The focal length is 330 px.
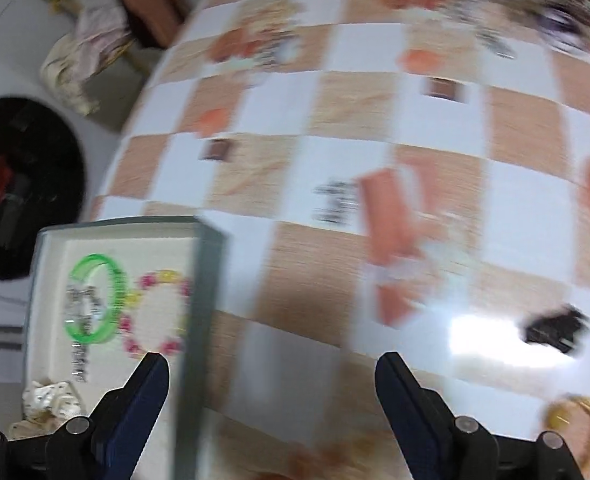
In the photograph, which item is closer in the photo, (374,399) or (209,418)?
(374,399)

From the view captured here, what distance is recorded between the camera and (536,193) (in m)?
0.165

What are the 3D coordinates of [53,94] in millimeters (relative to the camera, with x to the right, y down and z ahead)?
(-655, -430, 676)

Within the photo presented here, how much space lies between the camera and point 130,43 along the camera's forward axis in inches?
24.89

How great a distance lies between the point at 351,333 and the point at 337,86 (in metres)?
0.180

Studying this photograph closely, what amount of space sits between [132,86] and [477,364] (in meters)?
1.449

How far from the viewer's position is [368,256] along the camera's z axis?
19.3 cm

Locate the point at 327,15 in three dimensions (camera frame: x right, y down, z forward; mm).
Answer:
(35, -216, 266)

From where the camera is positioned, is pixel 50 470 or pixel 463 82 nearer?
pixel 50 470

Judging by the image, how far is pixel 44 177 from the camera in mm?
708

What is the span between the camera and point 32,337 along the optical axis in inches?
9.63

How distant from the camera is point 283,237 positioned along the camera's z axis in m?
0.215

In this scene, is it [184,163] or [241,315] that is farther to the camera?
[184,163]

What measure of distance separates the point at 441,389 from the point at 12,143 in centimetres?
96.6

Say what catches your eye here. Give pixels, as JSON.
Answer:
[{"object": "black clip", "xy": [554, 328]}]

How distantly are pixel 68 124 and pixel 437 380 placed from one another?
3.352 feet

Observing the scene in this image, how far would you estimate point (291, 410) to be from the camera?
18.0 cm

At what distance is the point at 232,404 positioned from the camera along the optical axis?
0.632ft
